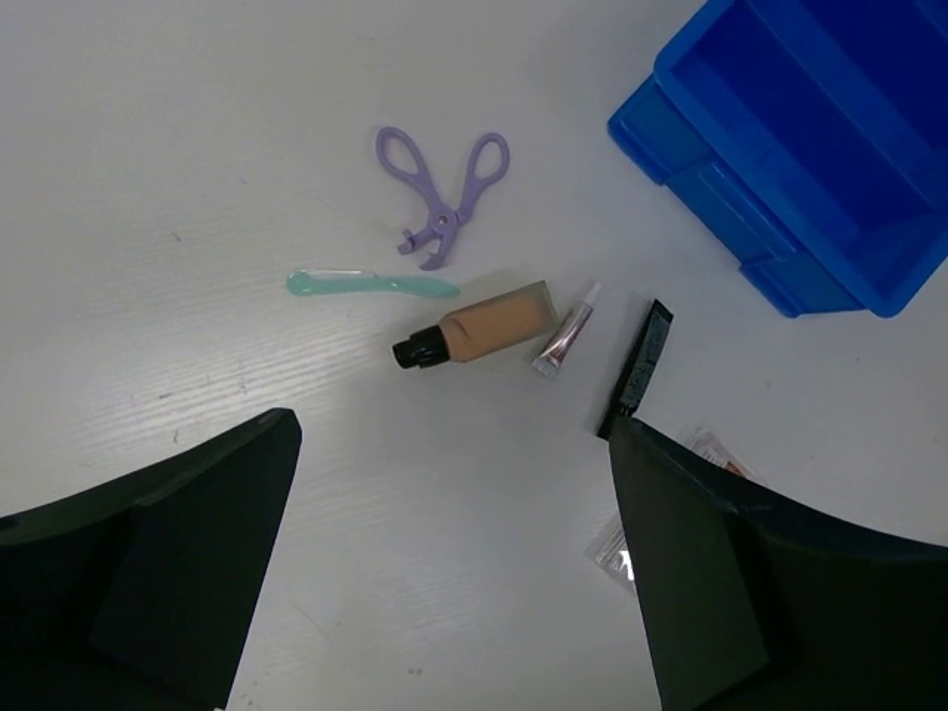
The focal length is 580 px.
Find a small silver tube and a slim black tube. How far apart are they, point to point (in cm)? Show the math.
Small silver tube: at (566, 334), depth ≈ 38.1 cm
Slim black tube: at (637, 368), depth ≈ 37.6 cm
Difference in the image plane ≈ 5.0 cm
Depth difference = 38.1 - 37.6 = 0.5 cm
Straight-line distance = √(difference in the image plane² + depth difference²) = √(5.0² + 0.5²) = 5.0 cm
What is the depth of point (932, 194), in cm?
37.2
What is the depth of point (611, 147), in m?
0.389
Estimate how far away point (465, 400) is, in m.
0.376
